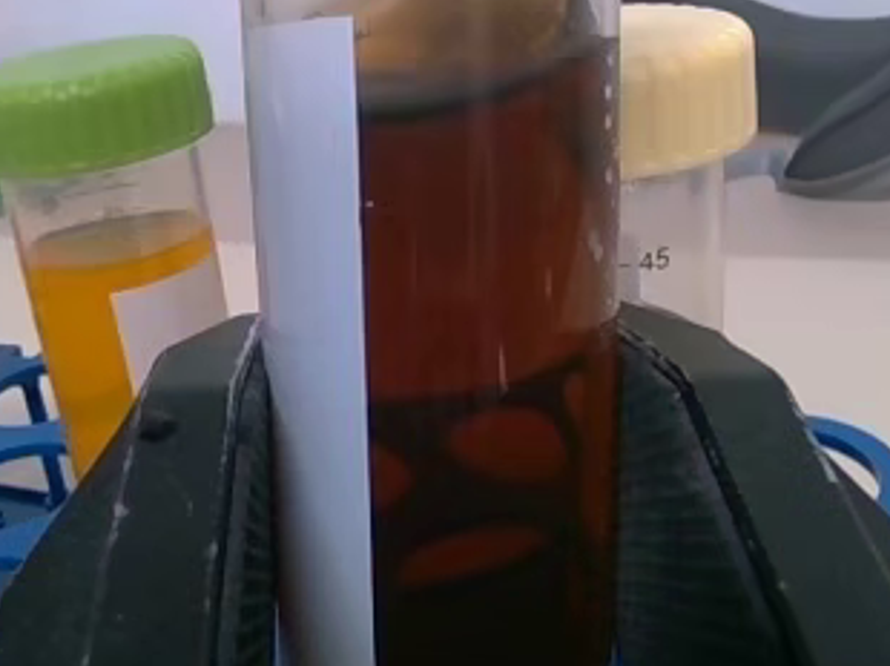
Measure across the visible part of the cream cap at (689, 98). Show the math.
True size: about 1.8 cm
Edge pixels: (689, 7), (689, 167)
Size in the image = 167 - 7 = 160 px
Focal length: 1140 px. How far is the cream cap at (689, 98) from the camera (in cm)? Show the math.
Distance = focal length * true size / size in the image = 1140 * 1.8 / 160 = 12.8 cm
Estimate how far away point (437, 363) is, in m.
0.07
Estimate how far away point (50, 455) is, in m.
0.21
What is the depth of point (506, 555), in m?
0.08
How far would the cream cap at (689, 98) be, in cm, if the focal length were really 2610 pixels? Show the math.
Distance = focal length * true size / size in the image = 2610 * 1.8 / 160 = 29.4 cm
